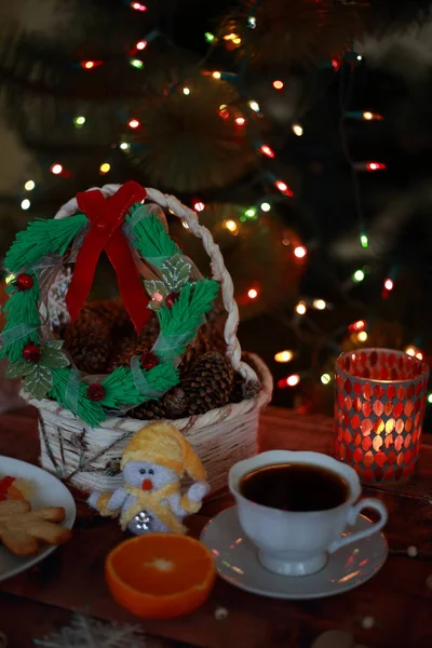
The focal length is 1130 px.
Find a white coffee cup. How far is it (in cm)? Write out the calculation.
Location: (300, 527)
Edges: (238, 511), (382, 526)
Size in the image = sqrt((382 - 238)^2 + (526 - 511)^2) = 145 px
True size ≈ 11.1 cm
Depth = focal length * true size / size in the image = 1130 * 11.1 / 145 = 86.5 cm
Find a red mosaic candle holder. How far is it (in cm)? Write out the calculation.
Location: (379, 413)
Edges: (379, 349), (380, 483)
Size in the image = sqrt((380 - 379)^2 + (483 - 349)^2) = 134 px
True size ≈ 12.3 cm
Depth = focal length * true size / size in the image = 1130 * 12.3 / 134 = 103.7 cm
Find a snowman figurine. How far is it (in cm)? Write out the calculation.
Location: (154, 483)
Edges: (129, 529), (181, 434)
Size in the image = sqrt((181 - 129)^2 + (529 - 434)^2) = 108 px
True size ≈ 8.7 cm
Depth = focal length * true size / size in the image = 1130 * 8.7 / 108 = 91.0 cm
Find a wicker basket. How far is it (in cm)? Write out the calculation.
Location: (202, 431)
Edges: (90, 489), (234, 301)
Size in the image = sqrt((234 - 90)^2 + (489 - 301)^2) = 237 px
True size ≈ 21.0 cm
Depth = focal length * true size / size in the image = 1130 * 21.0 / 237 = 100.1 cm
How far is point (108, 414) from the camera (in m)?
0.976
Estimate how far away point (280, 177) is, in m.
1.268
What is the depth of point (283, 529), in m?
0.845
